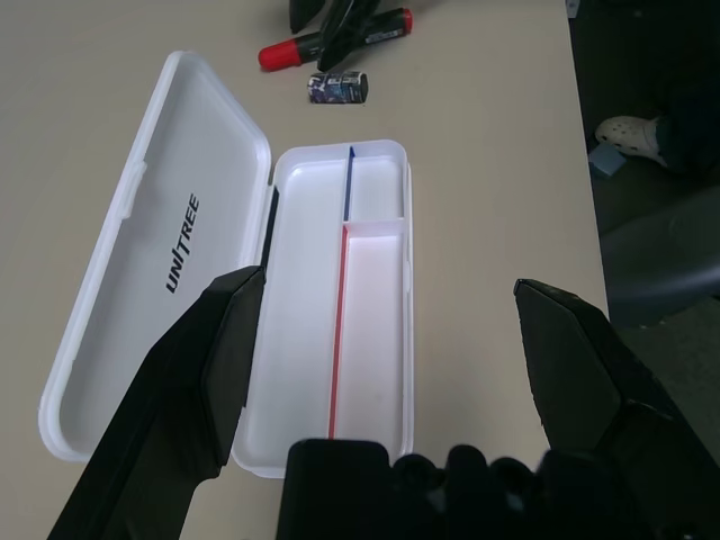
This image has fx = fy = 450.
<question>How distant is the spot at pixel (694, 408) from the spot at pixel (422, 124)? In cm, please. Tell me briefly.</question>
<answer>About 82.0 cm, straight-line.</answer>
<question>farther from camera: the spot at pixel (199, 200) or the spot at pixel (422, 124)? Answer in a sentence.</question>
<answer>The spot at pixel (422, 124) is more distant.</answer>
<question>Tell me if the spot at pixel (431, 174) is nearer to the camera than 70 cm.</question>
<answer>yes</answer>
<question>The spot at pixel (579, 210): less than 31 cm from camera?</question>
<answer>yes</answer>
<question>So is the spot at pixel (100, 261) further from the camera than 30 cm, would you say?</question>
<answer>no</answer>
<question>If I'm looking through this camera, how far away is the spot at pixel (694, 408)? In cm, please. Tell me briefly.</question>
<answer>Roughly 79.1 cm from the viewpoint.</answer>
<question>Find the depth of the spot at pixel (429, 150). In cm, please. Tell me briefly.</question>
<answer>About 29.0 cm from the camera.</answer>
